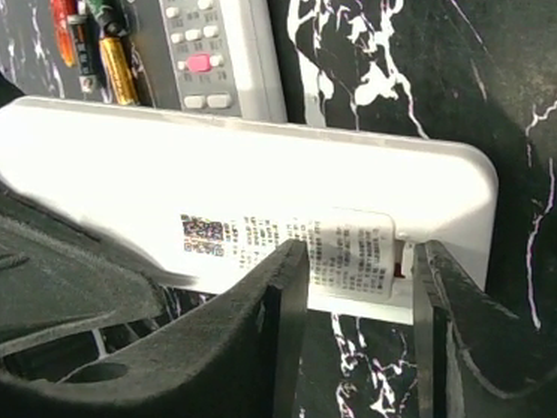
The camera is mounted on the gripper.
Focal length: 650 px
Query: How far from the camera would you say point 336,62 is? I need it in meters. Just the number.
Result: 0.194
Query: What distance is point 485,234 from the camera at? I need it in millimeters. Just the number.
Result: 143
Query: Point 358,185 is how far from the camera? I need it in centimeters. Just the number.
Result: 14.7
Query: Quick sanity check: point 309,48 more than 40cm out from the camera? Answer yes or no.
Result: no
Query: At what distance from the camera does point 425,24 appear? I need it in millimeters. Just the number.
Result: 158
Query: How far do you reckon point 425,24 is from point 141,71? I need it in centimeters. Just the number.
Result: 19.9
